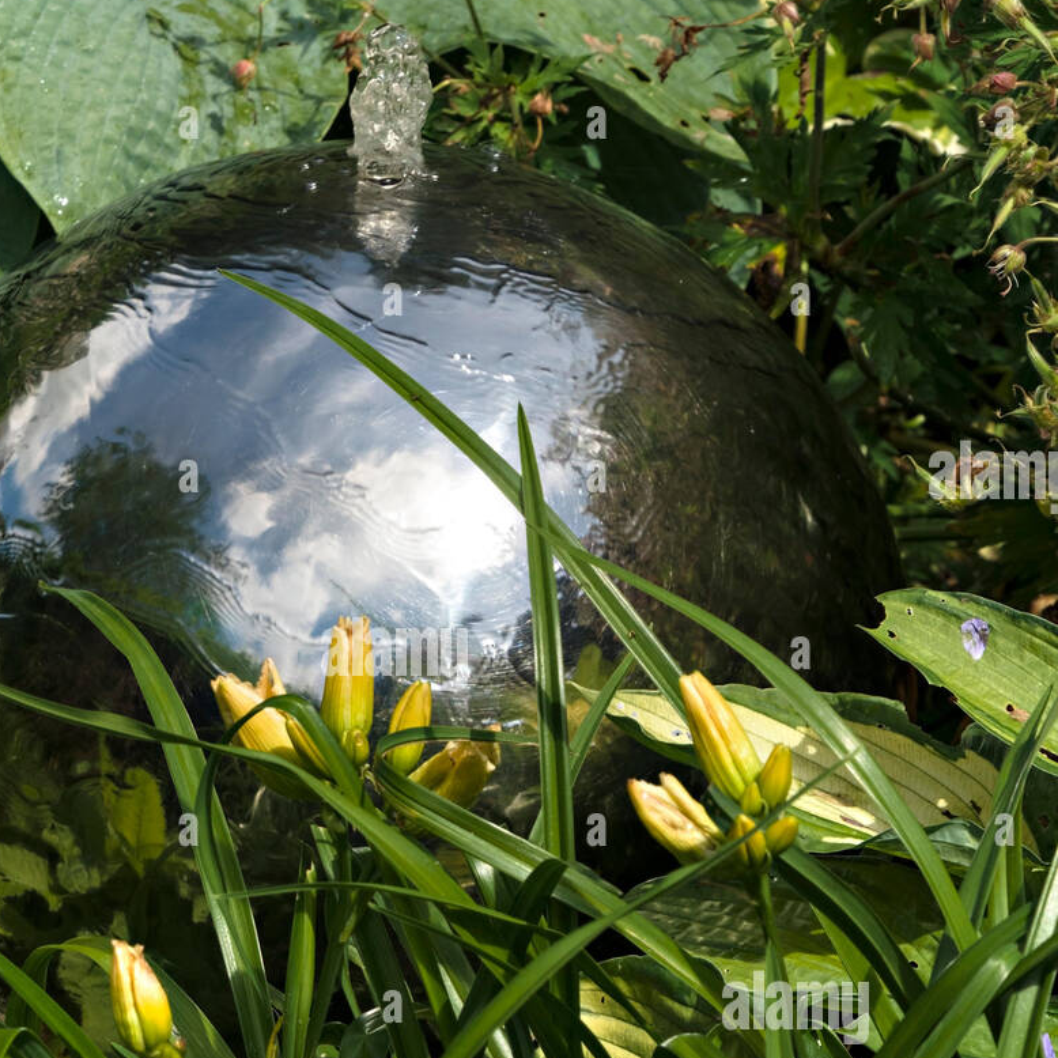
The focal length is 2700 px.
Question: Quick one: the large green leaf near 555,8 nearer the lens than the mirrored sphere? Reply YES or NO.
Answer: NO

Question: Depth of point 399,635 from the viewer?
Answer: 1.090 m

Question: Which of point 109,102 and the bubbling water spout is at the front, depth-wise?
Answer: the bubbling water spout

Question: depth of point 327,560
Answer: 1.089 m

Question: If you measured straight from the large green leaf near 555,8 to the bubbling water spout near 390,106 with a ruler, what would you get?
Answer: 0.318 m

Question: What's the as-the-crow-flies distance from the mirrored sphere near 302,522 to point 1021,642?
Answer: 0.295 m

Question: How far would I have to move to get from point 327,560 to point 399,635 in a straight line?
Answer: 0.042 m

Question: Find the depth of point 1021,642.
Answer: 1.090 m

